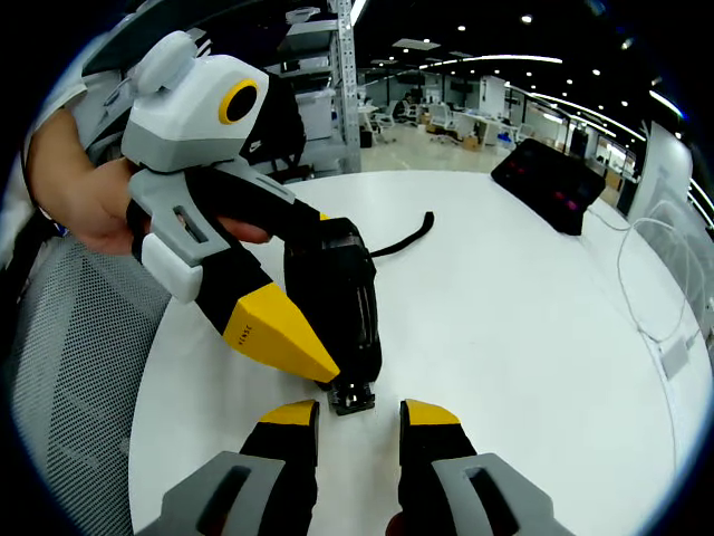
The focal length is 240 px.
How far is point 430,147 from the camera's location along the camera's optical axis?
3227mm

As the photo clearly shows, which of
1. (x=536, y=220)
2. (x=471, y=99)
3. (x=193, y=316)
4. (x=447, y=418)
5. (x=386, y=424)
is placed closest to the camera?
(x=447, y=418)

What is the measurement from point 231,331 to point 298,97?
1067 mm

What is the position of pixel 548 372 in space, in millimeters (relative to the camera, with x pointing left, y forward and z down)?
(-152, 137, 71)

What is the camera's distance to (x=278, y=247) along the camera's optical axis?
0.271m

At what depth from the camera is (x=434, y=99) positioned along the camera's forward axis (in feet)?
12.938

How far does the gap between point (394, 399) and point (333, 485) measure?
0.229ft

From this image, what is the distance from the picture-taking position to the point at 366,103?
3874mm

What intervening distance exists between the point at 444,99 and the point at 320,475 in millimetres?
6055

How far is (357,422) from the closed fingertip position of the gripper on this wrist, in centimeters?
2.6

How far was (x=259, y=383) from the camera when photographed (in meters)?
0.150

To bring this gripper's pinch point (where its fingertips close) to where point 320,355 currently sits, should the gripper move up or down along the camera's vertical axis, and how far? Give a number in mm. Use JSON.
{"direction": "up", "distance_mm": 34}

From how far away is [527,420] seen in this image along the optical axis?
0.116 m

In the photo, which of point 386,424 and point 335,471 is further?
point 386,424

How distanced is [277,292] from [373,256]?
0.155 m

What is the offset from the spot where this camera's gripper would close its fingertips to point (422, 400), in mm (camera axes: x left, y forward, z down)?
(-36, 13, 14)

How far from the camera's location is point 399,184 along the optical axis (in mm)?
381

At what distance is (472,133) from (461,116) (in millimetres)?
393

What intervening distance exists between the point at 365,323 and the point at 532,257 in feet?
0.810

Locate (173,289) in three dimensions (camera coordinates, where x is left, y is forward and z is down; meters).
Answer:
(0.067, 0.065, 0.002)

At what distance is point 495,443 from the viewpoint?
0.109 metres

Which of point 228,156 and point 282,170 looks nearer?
point 228,156

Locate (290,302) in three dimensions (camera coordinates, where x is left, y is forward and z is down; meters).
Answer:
(0.027, 0.089, 0.007)

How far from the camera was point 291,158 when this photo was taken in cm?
82.8

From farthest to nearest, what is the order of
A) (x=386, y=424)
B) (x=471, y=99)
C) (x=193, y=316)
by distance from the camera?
(x=471, y=99) → (x=193, y=316) → (x=386, y=424)

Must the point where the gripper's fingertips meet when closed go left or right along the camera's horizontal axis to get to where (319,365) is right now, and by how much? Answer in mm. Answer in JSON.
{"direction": "left", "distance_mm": 20}

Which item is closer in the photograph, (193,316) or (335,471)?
(335,471)
